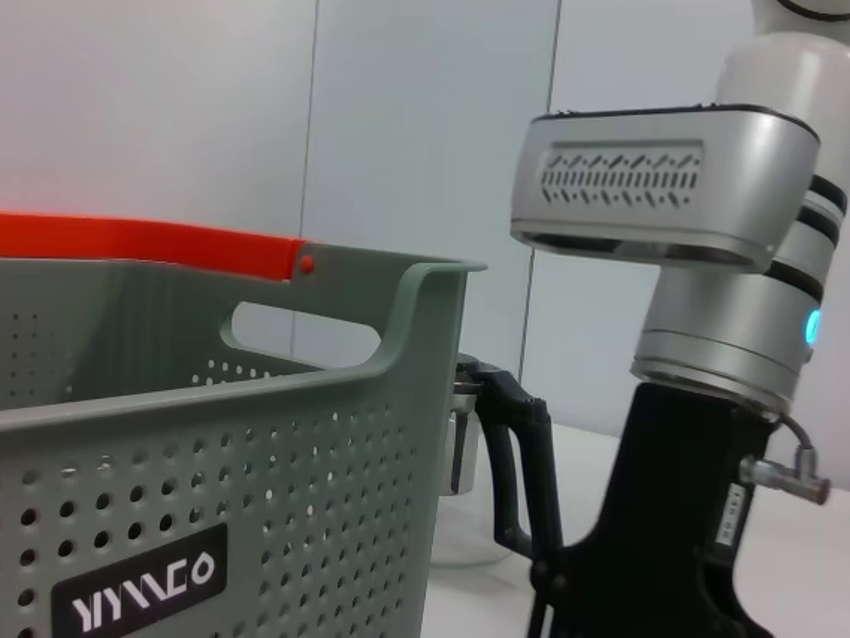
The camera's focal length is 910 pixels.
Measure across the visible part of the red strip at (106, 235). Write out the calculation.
True span: about 2.3 cm
Edges: (105, 259), (108, 219)
Apparent span = sqrt((108 - 105)^2 + (259 - 219)^2) = 40 px
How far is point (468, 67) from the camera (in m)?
0.820
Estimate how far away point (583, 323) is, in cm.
95.1
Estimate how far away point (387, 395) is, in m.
0.334
